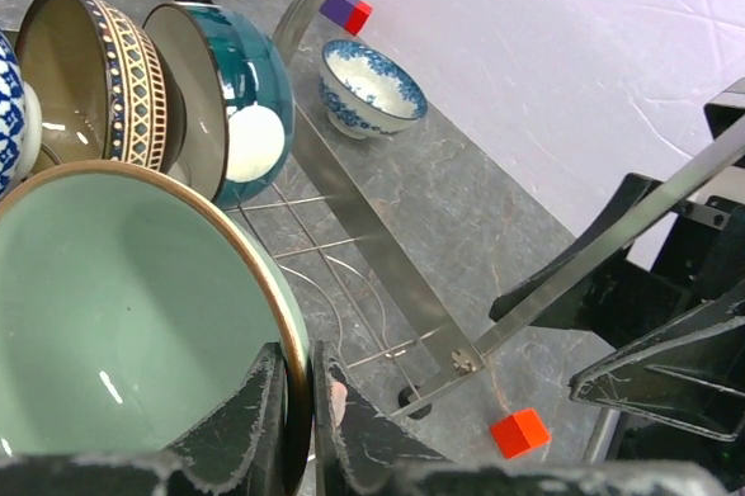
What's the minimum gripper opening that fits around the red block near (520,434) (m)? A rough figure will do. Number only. 0.03
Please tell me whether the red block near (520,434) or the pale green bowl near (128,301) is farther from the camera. red block
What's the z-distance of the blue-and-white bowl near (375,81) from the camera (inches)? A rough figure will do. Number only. 23
